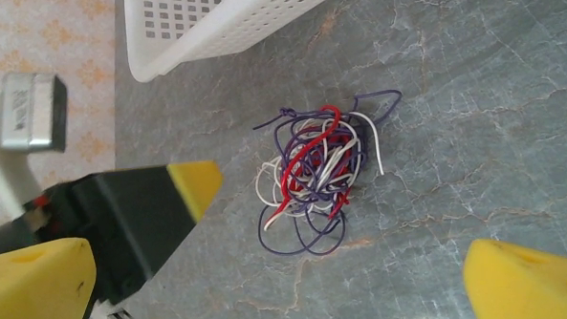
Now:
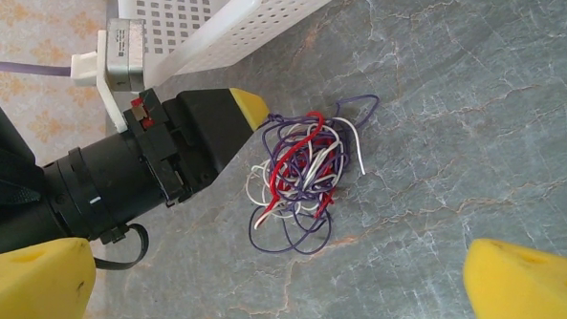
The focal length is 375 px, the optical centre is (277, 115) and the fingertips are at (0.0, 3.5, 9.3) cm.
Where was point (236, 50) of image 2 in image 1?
[247, 36]
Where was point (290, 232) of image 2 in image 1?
[301, 229]
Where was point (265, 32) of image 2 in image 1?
[278, 18]
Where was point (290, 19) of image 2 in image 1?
[305, 4]
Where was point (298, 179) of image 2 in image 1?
[312, 178]
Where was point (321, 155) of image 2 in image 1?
[337, 154]
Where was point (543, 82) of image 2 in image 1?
out of view
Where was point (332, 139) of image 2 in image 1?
[349, 137]
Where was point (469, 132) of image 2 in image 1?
[503, 134]
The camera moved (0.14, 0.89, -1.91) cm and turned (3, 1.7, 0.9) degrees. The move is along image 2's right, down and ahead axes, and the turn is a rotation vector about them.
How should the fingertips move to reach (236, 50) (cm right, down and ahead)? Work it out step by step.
In image 1: (247, 36)
Lens distortion: small
Corrected for the turn = (247, 36) rotated by (-3, -1.7, -0.9) degrees = (235, 57)
Shift in y = 57 − 50 = 7 px, too small to triangulate
Estimated depth ≈ 34.0 cm
Right of the camera = (x − centre x) × depth / focal length = (236 − 277) × 34.0 / 375 = -3.7 cm
Down from the camera = (y − centre y) × depth / focal length = (50 − 115) × 34.0 / 375 = -5.9 cm
Offset = (right, down, depth) − fingertips = (-3.7, -5.9, 34.0) − (0.0, 3.5, 9.3) = (-3.7, -9.4, 24.7) cm
Would closing now pinch that exact spot? no
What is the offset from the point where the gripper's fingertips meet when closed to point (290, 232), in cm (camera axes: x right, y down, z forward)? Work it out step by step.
In image 1: (301, 229)
Lens distortion: small
Corrected for the turn = (301, 229) rotated by (-3, -1.7, -0.9) degrees = (292, 250)
Shift in y = 250 − 232 = 18 px
Pixels from centre = 250 − 115 = 135 px
Depth = (focal length × move down − pixels from centre × move ahead) / shift = (375 × 0.89 − 135 × (-1.91)) / 18 = (333.75 − (-257.85)) / 18 = 591.6 / 18 = 32.9 cm
Right of the camera = (x − centre x) × depth / focal length = (290 − 277) × 32.9 / 375 = 1.1 cm
Down from the camera = (y − centre y) × depth / focal length = (232 − 115) × 32.9 / 375 = 10.3 cm
Offset = (right, down, depth) − fingertips = (1.1, 10.3, 32.9) − (0.0, 3.5, 9.3) = (1.1, 6.8, 23.6) cm
Would closing now pinch that exact spot? no
